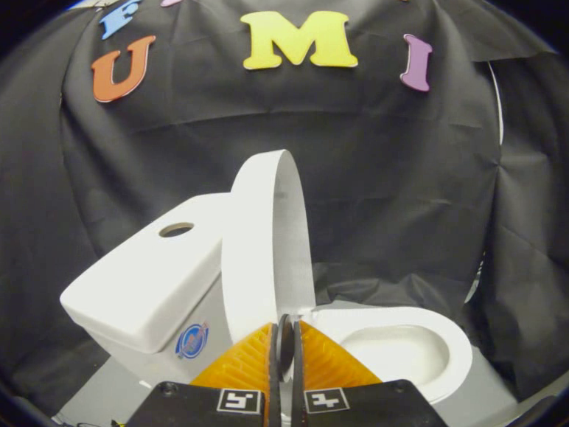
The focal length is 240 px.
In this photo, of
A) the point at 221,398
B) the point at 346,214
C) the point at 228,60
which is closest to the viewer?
the point at 221,398

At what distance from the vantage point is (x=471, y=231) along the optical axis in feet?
2.845

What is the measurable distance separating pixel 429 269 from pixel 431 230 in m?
0.244

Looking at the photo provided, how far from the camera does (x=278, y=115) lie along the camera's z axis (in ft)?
2.634

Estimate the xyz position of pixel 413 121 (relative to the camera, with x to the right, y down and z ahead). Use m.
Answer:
(0.521, -0.446, 0.800)

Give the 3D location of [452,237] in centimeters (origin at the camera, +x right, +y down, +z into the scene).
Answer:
(80.8, 11.2, 92.5)

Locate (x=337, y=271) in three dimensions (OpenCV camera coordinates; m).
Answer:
(0.267, 0.335, 1.147)

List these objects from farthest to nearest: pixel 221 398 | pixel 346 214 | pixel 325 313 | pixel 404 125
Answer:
pixel 346 214
pixel 404 125
pixel 325 313
pixel 221 398

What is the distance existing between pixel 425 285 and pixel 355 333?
2.792 feet

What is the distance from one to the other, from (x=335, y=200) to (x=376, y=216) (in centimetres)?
21.3

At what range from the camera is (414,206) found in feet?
3.176

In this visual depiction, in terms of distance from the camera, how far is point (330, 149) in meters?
0.874

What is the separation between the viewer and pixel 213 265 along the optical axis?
9.54 inches

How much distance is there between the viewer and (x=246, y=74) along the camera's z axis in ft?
2.335

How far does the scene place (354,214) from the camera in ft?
3.329

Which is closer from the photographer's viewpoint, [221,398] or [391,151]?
[221,398]

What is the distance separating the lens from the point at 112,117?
0.734 metres

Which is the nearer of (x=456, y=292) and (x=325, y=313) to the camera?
(x=325, y=313)

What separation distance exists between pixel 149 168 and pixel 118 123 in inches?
11.75

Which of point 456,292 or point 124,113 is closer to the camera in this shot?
point 124,113

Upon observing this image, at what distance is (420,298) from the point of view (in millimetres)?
1021

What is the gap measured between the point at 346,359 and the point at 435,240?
44.34 inches

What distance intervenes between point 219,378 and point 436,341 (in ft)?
1.854
